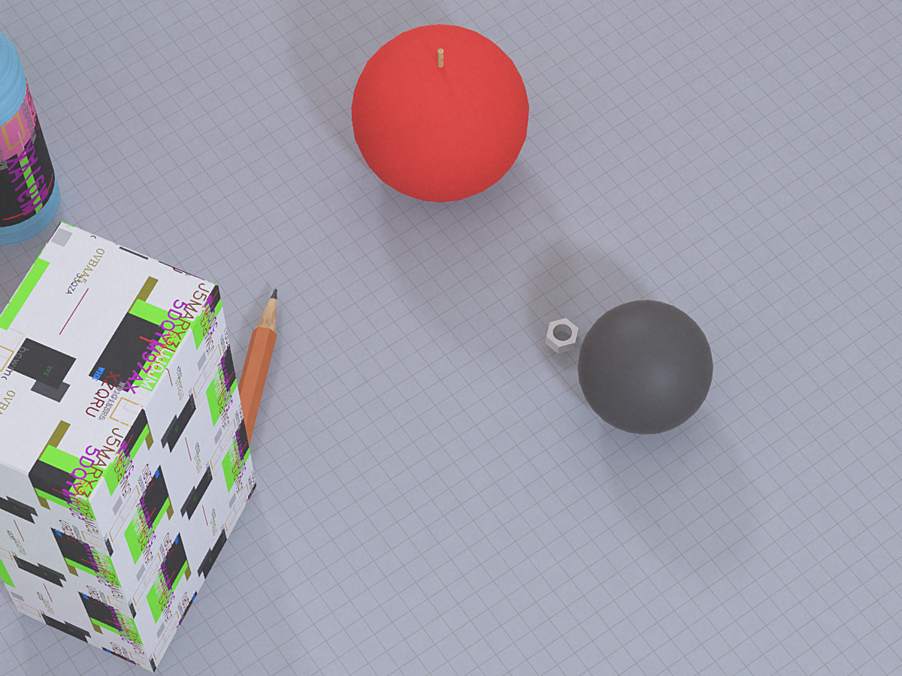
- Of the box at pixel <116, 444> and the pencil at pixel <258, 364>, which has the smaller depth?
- The nearer one is the box.
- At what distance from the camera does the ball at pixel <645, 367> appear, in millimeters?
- Somewhere near 814 millimetres.
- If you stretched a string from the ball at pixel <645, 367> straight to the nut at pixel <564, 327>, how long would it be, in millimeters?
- I get 74 millimetres.
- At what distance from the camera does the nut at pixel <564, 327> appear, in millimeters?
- The nut at pixel <564, 327> sits about 880 millimetres away.
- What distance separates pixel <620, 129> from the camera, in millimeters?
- That's 934 millimetres.
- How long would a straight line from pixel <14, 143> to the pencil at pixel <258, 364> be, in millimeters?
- Around 139 millimetres.
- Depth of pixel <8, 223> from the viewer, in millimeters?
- It's roughly 887 millimetres from the lens.
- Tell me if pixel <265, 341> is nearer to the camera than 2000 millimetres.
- Yes
